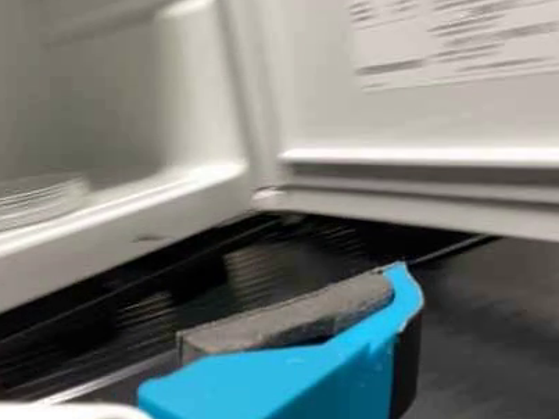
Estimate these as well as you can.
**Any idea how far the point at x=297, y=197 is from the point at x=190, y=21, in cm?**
15.8 cm

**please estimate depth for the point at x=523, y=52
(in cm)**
29.2 cm

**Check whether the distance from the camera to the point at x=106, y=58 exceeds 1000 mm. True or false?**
False

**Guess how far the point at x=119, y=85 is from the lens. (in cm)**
58.9 cm

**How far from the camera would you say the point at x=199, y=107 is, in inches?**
20.2 in

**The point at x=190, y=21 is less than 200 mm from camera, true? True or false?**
False

